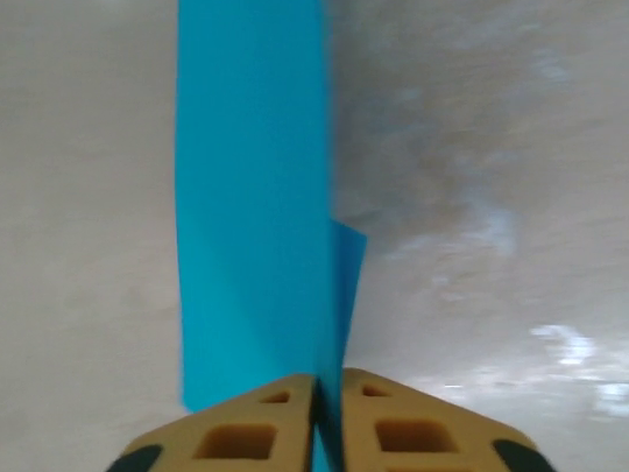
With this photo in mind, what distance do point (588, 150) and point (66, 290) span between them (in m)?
0.188

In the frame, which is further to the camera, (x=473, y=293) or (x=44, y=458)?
(x=44, y=458)

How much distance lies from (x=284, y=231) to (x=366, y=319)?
3.9 cm

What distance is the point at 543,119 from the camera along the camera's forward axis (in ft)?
0.402

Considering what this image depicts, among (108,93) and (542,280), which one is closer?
(542,280)

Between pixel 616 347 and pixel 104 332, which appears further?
pixel 104 332

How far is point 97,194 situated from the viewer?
166 mm

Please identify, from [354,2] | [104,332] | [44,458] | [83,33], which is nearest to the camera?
[354,2]

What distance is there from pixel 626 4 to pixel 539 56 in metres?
0.023

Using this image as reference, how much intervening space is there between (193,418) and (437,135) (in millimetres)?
99

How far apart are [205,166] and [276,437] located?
105mm

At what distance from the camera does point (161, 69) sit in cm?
14.8

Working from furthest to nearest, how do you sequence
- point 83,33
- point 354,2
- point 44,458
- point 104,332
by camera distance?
point 44,458 > point 104,332 > point 83,33 > point 354,2

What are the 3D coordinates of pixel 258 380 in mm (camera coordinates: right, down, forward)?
(-20, 52, 165)

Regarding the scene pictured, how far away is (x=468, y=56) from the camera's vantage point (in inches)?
4.87

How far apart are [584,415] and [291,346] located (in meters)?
0.094

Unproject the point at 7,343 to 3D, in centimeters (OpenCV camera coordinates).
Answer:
(-13.2, 4.6, 19.6)

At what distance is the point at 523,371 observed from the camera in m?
0.140

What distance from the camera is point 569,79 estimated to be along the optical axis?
0.119 m

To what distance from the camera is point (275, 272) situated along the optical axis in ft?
0.503

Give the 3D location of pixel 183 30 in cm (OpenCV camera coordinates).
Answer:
(-4.2, -6.5, 14.3)

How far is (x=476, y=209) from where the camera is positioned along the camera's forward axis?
0.435 ft

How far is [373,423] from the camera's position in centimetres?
7.0
